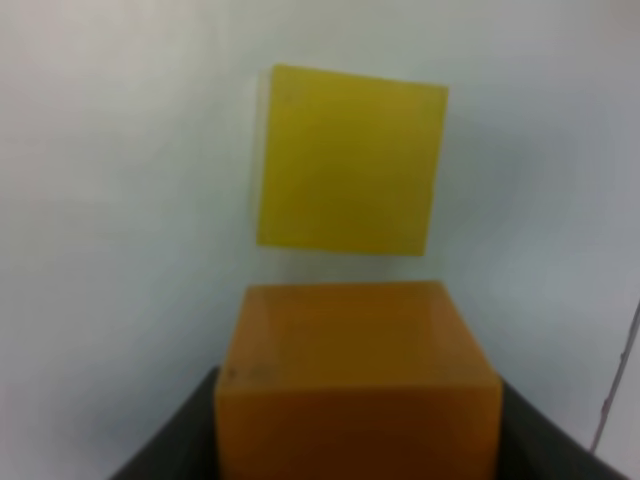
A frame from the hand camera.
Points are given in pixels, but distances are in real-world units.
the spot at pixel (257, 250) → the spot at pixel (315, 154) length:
5 centimetres
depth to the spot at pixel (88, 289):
17 centimetres
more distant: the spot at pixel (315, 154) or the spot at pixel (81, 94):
the spot at pixel (81, 94)
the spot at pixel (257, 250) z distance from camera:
18 centimetres
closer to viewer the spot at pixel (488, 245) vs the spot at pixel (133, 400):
the spot at pixel (133, 400)
